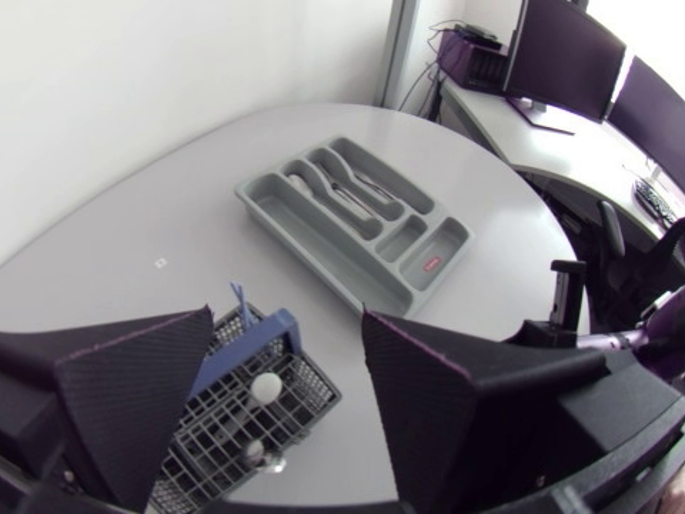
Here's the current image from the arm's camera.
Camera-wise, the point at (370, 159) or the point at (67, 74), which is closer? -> Pretty sure it's the point at (67, 74).
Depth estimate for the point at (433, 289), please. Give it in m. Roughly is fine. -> The depth is 0.50 meters.
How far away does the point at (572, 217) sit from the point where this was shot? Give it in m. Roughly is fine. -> Looks like 1.81 meters.
